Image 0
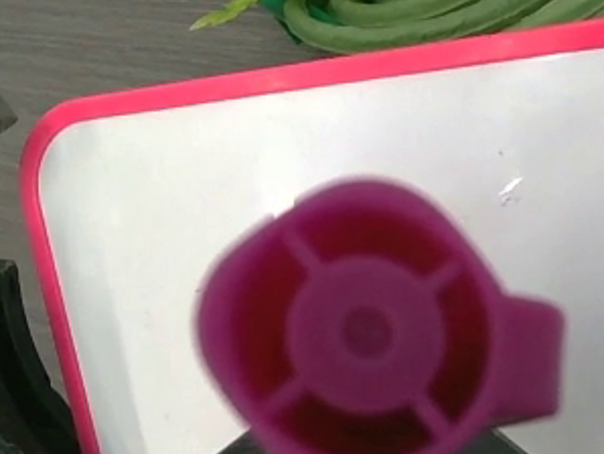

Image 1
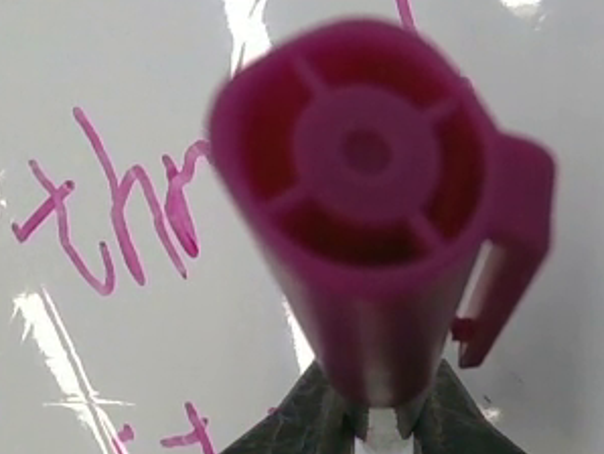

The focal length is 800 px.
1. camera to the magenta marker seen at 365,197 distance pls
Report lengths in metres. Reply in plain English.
Looking through the camera, the magenta marker seen at 365,197 is about 0.060 meters away.
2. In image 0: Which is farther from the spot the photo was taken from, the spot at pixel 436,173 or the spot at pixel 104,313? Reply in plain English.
Comparing how far the spot at pixel 436,173 and the spot at pixel 104,313 are from the camera, the farther is the spot at pixel 104,313.
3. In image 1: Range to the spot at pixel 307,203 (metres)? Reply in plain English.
The spot at pixel 307,203 is at a depth of 0.060 meters.
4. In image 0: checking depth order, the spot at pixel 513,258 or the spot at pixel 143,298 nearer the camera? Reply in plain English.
Between the spot at pixel 513,258 and the spot at pixel 143,298, the lens is nearest to the spot at pixel 513,258.
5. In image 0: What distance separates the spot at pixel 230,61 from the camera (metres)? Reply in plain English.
The spot at pixel 230,61 has a depth from the camera of 0.440 meters.
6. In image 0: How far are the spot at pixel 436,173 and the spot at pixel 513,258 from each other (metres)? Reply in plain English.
In the real scene, the spot at pixel 436,173 and the spot at pixel 513,258 are separated by 0.026 meters, point to point.
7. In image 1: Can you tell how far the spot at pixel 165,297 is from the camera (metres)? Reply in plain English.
Seen from the camera, the spot at pixel 165,297 lies at a depth of 0.201 meters.
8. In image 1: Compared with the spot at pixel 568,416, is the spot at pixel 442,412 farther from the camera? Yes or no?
no
